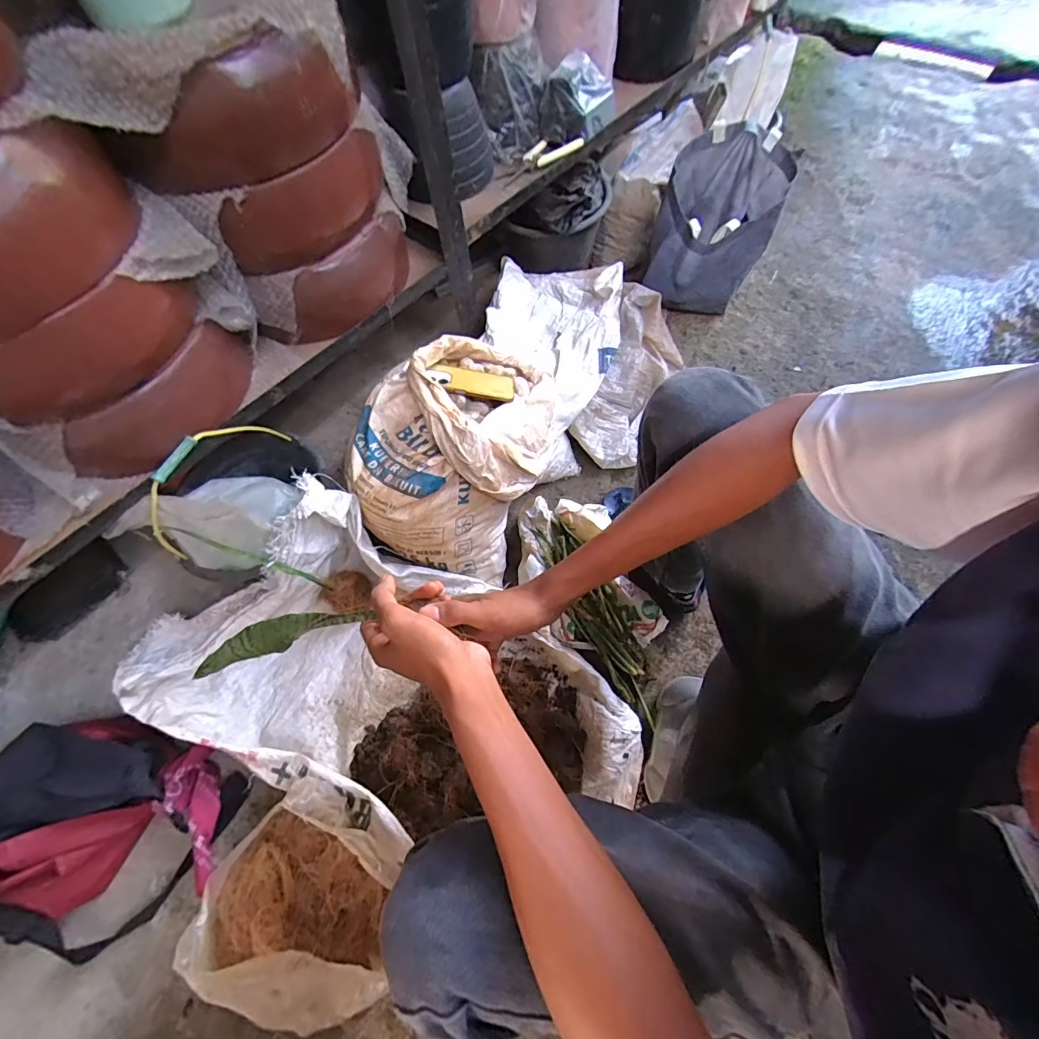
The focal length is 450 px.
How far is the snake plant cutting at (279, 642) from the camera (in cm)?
43.9
